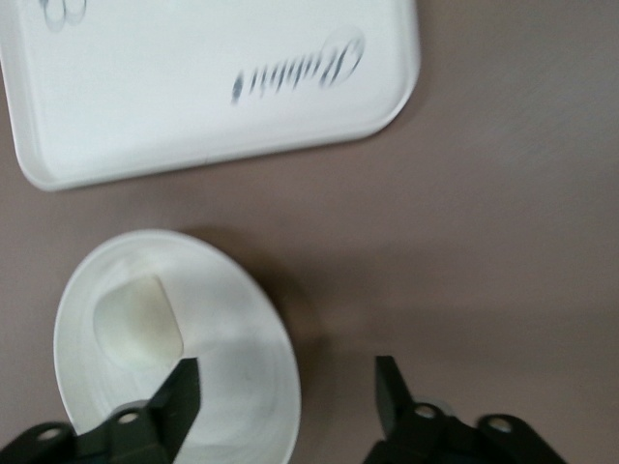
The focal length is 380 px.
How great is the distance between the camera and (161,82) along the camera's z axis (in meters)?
0.25

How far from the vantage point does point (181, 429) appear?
0.436ft

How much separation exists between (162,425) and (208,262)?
13.0 cm

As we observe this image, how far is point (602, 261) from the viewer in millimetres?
190

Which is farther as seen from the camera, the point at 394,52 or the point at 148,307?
the point at 148,307

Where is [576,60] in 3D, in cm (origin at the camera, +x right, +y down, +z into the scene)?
(13.2, -8.6, 18.5)

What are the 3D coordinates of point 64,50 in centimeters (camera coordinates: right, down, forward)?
(-17.9, -13.3, 26.8)

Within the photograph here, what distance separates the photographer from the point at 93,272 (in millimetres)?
260

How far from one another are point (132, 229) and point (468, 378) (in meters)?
0.25

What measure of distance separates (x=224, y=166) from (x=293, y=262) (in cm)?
7.7

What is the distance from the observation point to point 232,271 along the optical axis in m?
0.23

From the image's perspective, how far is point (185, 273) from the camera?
0.25m

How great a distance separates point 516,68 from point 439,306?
135 millimetres

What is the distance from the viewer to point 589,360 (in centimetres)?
19.5

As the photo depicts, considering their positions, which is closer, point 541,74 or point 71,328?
point 541,74

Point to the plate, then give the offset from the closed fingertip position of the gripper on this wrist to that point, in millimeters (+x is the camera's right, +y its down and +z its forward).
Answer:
(232, 367), offset (-41, 28, 80)

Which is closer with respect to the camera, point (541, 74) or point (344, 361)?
point (541, 74)

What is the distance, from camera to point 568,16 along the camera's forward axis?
18.4cm
